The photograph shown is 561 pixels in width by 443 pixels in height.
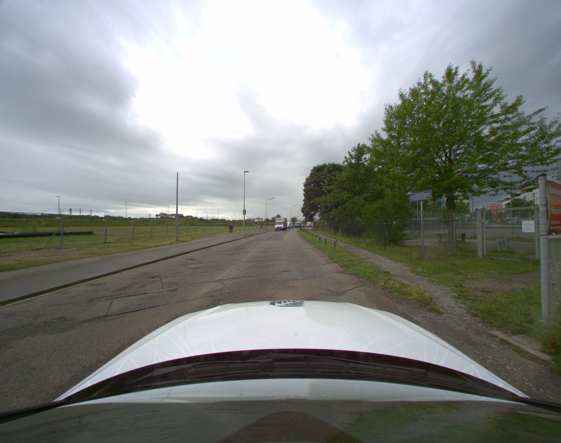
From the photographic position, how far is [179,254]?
34.5 feet

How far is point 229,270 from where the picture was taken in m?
6.94

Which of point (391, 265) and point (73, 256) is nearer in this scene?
point (391, 265)

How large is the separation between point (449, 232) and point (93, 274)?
15179mm

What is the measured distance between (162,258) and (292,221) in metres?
70.1

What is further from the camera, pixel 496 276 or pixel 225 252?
pixel 225 252

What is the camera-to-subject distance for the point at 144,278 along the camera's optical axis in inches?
241

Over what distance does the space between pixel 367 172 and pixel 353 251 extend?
722 inches

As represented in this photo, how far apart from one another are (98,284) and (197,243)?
11.3m

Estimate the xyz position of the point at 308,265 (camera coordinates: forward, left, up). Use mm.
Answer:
(7669, -1009, -1577)

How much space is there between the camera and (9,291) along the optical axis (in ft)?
15.7

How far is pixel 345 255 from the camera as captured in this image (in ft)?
30.5

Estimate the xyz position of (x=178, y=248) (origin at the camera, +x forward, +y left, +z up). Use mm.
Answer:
(13284, 6328, -1639)

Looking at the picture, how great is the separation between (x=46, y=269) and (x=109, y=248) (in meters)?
7.23

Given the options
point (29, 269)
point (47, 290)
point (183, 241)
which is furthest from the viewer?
point (183, 241)

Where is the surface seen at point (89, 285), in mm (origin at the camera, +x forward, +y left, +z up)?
(5474, 4864, -1601)

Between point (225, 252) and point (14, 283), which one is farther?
point (225, 252)

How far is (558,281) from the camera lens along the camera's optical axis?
2.83 m

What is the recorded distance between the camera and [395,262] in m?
8.05

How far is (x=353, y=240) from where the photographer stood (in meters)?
16.3

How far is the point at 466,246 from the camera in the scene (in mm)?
10335

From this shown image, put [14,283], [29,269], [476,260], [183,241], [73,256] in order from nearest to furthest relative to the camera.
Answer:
[14,283] → [29,269] → [476,260] → [73,256] → [183,241]

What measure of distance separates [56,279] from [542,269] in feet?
32.6
